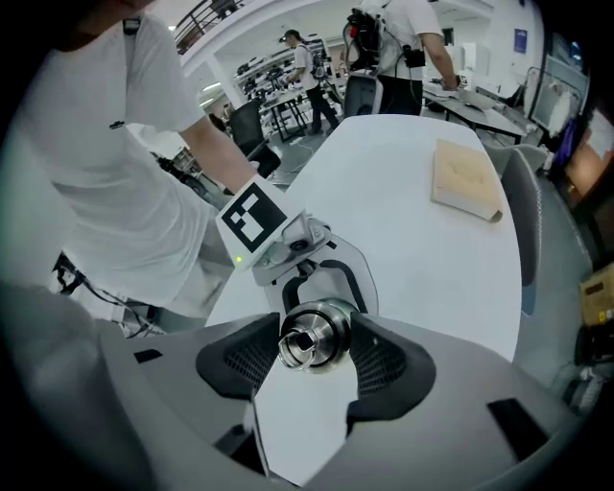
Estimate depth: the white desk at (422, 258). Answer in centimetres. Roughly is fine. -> 21
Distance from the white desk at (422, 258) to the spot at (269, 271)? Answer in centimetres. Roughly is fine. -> 24
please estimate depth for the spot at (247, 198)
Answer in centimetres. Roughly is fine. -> 13
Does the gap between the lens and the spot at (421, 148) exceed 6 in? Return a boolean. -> true
